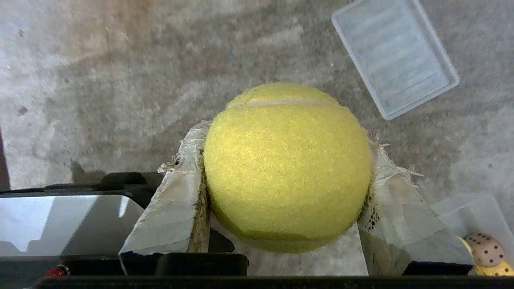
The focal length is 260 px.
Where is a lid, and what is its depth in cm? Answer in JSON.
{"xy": [396, 56], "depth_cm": 57.4}
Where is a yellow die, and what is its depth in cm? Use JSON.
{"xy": [497, 269], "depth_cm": 51.6}
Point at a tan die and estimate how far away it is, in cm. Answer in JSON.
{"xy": [486, 249], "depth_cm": 52.2}
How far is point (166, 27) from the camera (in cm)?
61.1
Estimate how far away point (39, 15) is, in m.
0.634
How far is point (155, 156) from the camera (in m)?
0.625
